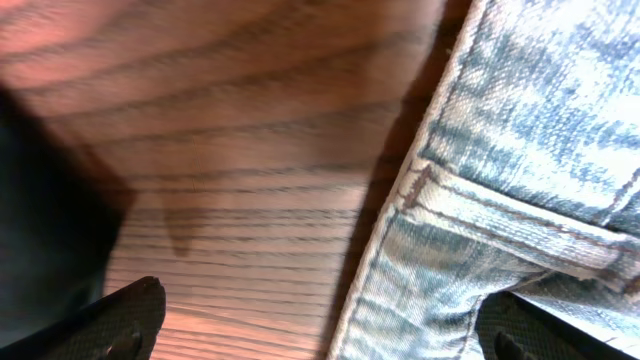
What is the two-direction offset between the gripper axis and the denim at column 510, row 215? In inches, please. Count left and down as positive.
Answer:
-1.9, -1.1
